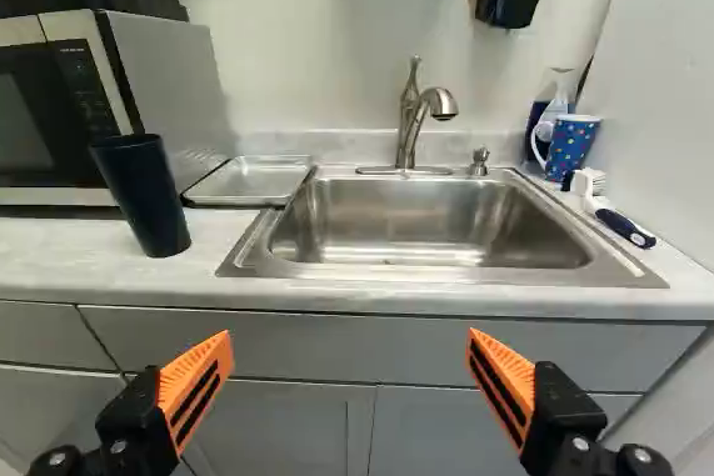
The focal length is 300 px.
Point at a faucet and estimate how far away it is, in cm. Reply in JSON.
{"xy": [437, 101], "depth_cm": 56.2}
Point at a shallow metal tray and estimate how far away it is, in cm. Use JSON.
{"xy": [248, 180], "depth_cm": 76.8}
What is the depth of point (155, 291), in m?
0.436
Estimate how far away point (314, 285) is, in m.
0.426
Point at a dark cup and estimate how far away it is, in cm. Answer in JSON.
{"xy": [133, 165], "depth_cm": 39.1}
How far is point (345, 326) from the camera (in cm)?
44.5
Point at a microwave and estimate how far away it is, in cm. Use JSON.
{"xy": [33, 86], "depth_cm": 45.7}
